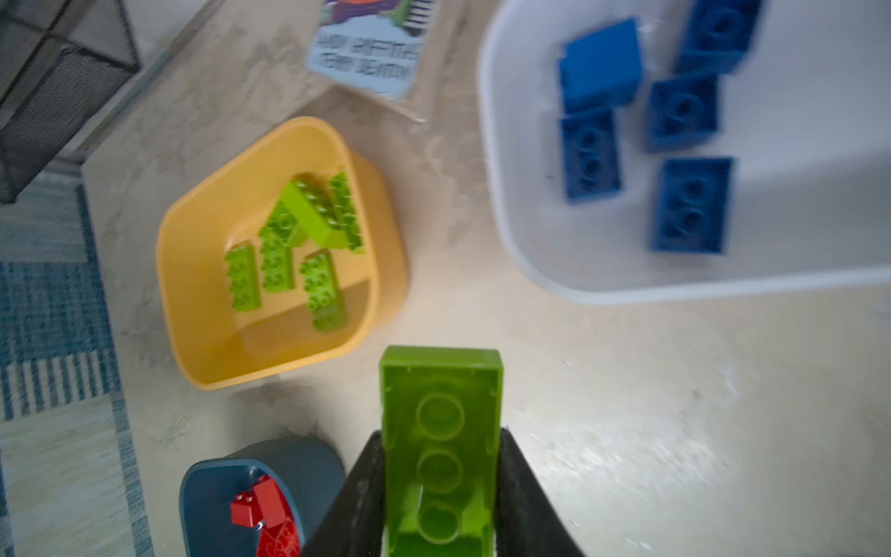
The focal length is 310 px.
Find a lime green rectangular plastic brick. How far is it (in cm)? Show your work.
Pixel: (441, 385)
Endpoints: (384, 451), (498, 451)
Size in the image = 498 - 384 = 114 px
Actual size ≈ 2.9 cm
Distance = focal length × actual size / size in the image = 310 × 2.9 / 114 = 7.9 cm
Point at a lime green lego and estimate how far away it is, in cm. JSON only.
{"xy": [317, 269], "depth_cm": 29.5}
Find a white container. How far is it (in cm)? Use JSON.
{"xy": [805, 105], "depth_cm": 17.1}
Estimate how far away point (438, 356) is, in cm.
8.0
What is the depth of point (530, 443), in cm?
23.3
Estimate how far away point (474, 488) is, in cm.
8.1
